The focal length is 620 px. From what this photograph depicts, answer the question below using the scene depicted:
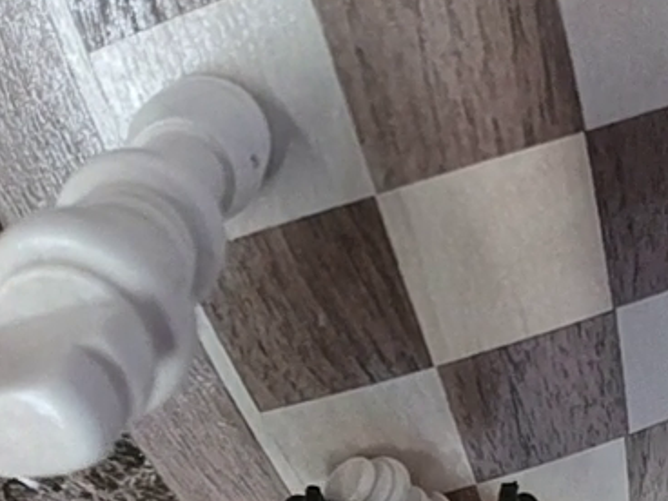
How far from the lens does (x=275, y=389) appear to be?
0.098 metres

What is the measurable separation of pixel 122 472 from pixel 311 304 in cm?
8.7

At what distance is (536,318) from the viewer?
0.091 m

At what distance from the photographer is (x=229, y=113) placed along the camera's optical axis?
2.78 inches

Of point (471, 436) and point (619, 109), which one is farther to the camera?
point (471, 436)

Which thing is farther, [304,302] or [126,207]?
[304,302]

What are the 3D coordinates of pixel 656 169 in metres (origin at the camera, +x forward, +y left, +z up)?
(0.080, -0.046, 0.011)

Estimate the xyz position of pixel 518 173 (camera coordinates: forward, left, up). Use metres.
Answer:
(0.081, -0.025, 0.010)

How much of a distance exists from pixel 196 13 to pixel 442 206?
41 mm

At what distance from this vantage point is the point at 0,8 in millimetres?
71

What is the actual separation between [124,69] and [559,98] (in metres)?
0.057

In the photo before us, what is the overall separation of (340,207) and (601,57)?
0.040m

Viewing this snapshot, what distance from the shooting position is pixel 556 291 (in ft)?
0.292

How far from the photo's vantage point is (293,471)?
0.107m

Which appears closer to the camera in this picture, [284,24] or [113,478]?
[284,24]

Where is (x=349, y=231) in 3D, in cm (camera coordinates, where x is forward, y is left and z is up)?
(8.5, -0.2, 0.3)

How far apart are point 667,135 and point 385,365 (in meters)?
0.054

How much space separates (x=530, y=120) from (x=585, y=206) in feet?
0.051

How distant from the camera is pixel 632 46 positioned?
0.236 ft

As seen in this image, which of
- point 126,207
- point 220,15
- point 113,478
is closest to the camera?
point 126,207

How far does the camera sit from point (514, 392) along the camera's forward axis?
0.098 m

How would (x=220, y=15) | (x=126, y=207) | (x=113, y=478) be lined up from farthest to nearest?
(x=113, y=478) > (x=220, y=15) > (x=126, y=207)

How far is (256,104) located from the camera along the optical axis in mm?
76
